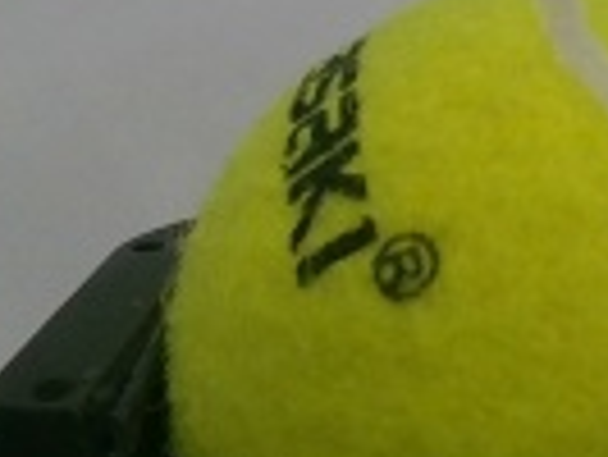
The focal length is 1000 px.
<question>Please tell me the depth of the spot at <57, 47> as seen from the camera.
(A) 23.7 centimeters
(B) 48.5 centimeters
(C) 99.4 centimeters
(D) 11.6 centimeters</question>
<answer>A</answer>
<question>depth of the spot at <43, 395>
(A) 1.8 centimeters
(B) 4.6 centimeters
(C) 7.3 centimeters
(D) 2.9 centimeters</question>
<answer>C</answer>
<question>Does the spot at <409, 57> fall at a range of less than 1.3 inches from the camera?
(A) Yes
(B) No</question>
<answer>B</answer>
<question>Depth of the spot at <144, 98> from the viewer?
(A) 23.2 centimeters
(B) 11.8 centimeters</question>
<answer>A</answer>
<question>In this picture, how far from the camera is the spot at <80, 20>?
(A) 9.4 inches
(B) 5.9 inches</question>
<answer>A</answer>
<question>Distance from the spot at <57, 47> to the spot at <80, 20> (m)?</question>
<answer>0.009 meters.</answer>
